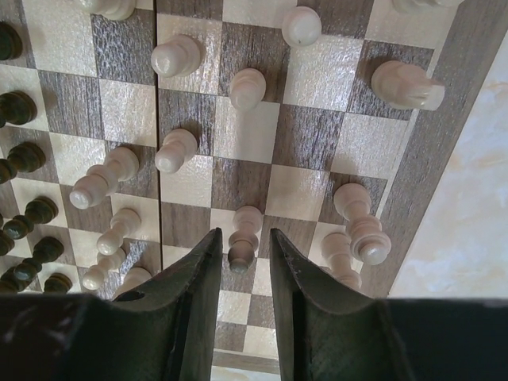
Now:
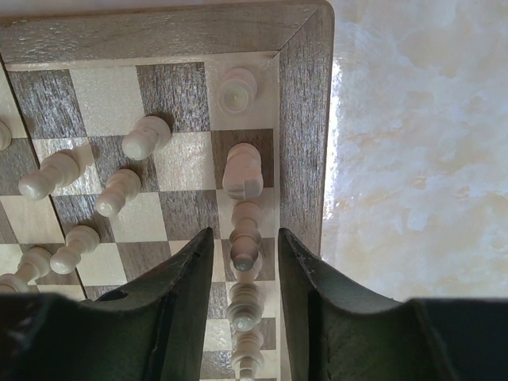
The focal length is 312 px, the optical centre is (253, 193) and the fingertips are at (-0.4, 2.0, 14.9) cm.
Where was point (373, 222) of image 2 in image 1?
[478, 187]
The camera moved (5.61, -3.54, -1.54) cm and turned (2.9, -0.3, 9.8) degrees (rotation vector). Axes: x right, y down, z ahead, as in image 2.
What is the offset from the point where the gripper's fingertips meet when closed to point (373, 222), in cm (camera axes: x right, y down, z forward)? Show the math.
Match in image 1: (478, 187)
Lens distortion: small
Without the rotation = (478, 187) rotated by (-2.9, 0.3, -9.8) degrees = (477, 164)
Shift in x = 477 − 373 = 104 px
Pixels from centre = 477 − 253 = 224 px
Depth = (focal length × move right − pixels from centre × move ahead) / shift = (312 × 5.61 − 224 × (-1.54)) / 104 = (1750.32 − (-344.96)) / 104 = 2095.28 / 104 = 20.1 cm
Right of the camera = (x − centre x) × depth / focal length = (373 − 253) × 20.1 / 312 = 7.7 cm
Down from the camera = (y − centre y) × depth / focal length = (222 − 193) × 20.1 / 312 = 1.9 cm
From the fingertips = (right, down, depth) − fingertips = (7.7, 1.9, 20.1) − (-0.4, 2.0, 14.9) = (8.1, -0.1, 5.2) cm
Between the fingers? no
